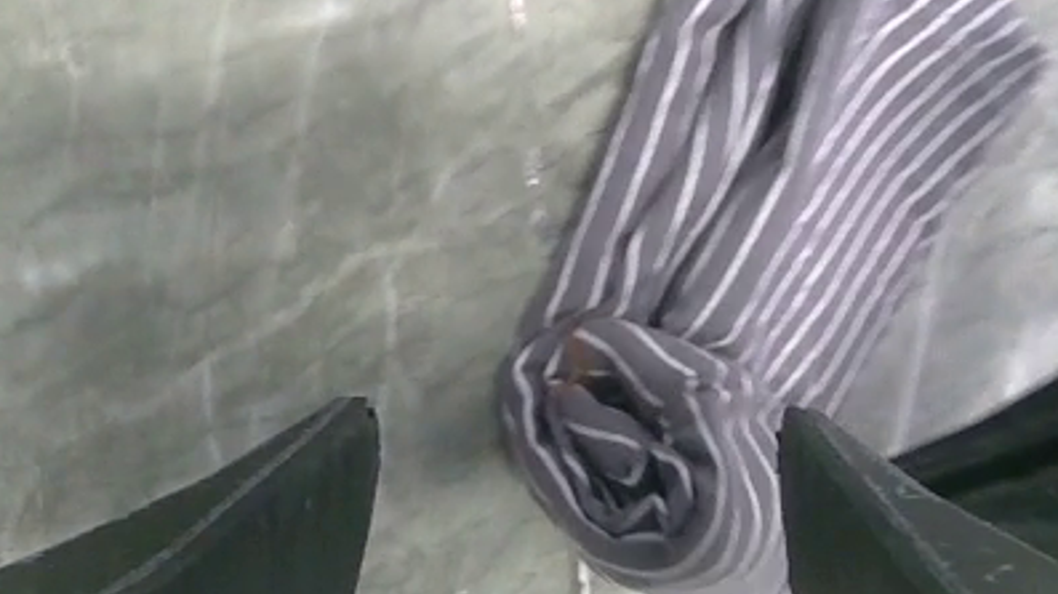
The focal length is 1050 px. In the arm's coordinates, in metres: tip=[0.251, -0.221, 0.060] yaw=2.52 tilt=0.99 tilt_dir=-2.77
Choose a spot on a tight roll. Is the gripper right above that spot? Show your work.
Tight roll: at (646, 440)
Where the gripper would land: (408, 375)
Offset right in the picture ≈ 0.033 m
Offset up in the picture ≈ -0.011 m
Picture right, in the arm's axes = (cos(yaw), sin(yaw)) = (cos(2.52), sin(2.52)) = (-0.813, 0.582)
Picture up, in the arm's axes = (-sin(yaw), cos(yaw)) = (-0.582, -0.813)
Move = offset right × picture right + offset up × picture up = 0.033 × (-0.813, 0.582) + (-0.011) × (-0.582, -0.813) = (-0.020, 0.028) m
Target = tip + move = (0.251, -0.221) + (-0.020, 0.028) = (0.231, -0.193) m
Distance to move = √((-0.020)² + 0.028²) = 0.034 m
Lined up (within 0.02 m)? 0.034 ≥ 0.02, so no
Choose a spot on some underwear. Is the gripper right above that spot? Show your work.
Underwear: at (779, 190)
Where the gripper would land: (408, 375)
Offset right in the picture ≈ 0.085 m
Offset up in the picture ≈ 0.034 m
Picture right, in the arm's axes = (cos(yaw), sin(yaw)) = (cos(2.52), sin(2.52)) = (-0.813, 0.582)
Picture up, in the arm's axes = (-sin(yaw), cos(yaw)) = (-0.582, -0.813)
Move = offset right × picture right + offset up × picture up = 0.085 × (-0.813, 0.582) + 0.034 × (-0.582, -0.813) = (-0.089, 0.022) m
Target = tip + move = (0.251, -0.221) + (-0.089, 0.022) = (0.162, -0.199) m
Distance to move = √((-0.089)² + 0.022²) = 0.092 m
Lined up (within 0.02 m)? 0.092 ≥ 0.02, so no
